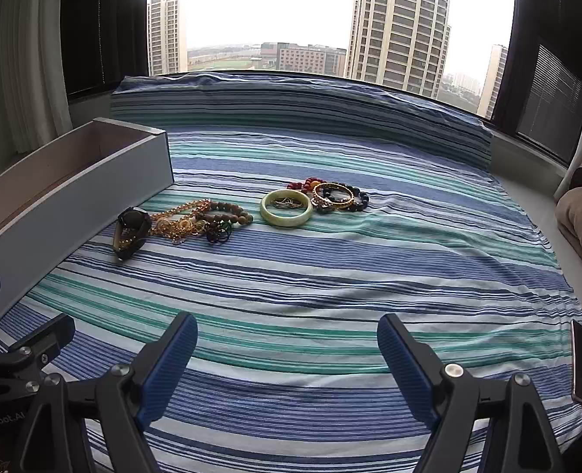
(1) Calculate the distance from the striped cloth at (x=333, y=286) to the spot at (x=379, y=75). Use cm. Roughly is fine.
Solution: 74 centimetres
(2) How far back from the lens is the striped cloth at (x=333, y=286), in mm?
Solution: 298 millimetres
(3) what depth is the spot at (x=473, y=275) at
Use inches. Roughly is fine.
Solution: 13 inches
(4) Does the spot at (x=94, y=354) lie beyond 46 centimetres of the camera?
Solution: no
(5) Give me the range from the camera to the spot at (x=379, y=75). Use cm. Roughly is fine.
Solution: 71 centimetres
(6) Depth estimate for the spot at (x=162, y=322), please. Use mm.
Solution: 245 millimetres
